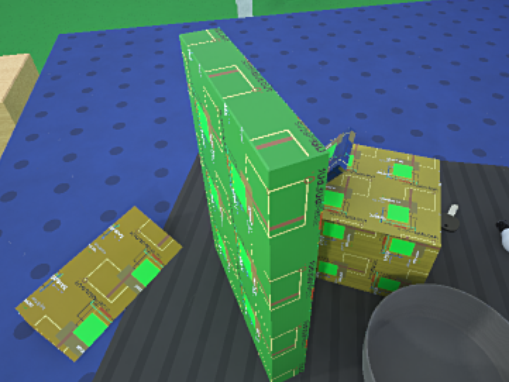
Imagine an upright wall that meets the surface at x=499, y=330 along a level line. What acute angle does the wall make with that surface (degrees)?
about 3°

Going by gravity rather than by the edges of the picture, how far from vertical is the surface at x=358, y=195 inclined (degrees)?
about 90°

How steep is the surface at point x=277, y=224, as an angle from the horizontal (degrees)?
about 90°

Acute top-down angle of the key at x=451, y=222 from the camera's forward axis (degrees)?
about 40°

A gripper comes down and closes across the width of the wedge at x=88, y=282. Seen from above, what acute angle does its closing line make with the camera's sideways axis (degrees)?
about 35°

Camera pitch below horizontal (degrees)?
about 45°

